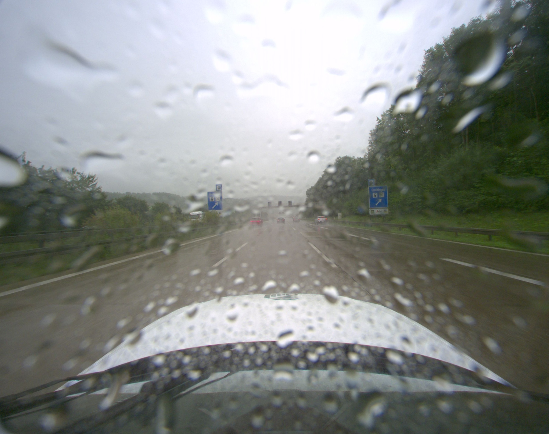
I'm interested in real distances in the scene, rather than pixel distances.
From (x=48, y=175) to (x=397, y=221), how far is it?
153 feet

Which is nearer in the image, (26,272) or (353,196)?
(26,272)

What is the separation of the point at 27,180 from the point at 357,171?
40.3 metres

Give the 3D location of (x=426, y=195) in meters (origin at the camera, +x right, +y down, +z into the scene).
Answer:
(14.76, -2.00, 20.54)

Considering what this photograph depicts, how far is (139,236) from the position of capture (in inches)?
412

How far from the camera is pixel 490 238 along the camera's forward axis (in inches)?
484

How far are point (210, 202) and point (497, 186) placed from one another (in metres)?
27.4

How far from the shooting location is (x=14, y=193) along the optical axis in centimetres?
2333

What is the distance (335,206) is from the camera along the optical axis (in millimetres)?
55324

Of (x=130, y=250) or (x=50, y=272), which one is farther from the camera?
(x=130, y=250)

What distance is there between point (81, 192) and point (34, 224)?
1062cm

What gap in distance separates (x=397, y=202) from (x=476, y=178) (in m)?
10.3

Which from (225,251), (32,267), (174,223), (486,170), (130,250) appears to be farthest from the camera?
(225,251)

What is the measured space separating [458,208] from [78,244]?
80.9ft

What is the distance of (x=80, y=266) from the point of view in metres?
6.91

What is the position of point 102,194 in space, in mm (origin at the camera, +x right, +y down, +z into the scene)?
(-30557, -3719, 35644)

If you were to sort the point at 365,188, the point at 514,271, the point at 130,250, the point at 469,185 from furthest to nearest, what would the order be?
1. the point at 365,188
2. the point at 469,185
3. the point at 130,250
4. the point at 514,271

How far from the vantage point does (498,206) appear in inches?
575

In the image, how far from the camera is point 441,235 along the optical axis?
44.3 ft

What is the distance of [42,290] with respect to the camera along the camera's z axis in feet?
19.3

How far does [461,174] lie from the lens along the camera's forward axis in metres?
16.4

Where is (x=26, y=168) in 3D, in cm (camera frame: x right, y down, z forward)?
(-3214, -592, 2625)

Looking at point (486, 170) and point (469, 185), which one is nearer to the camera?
point (486, 170)
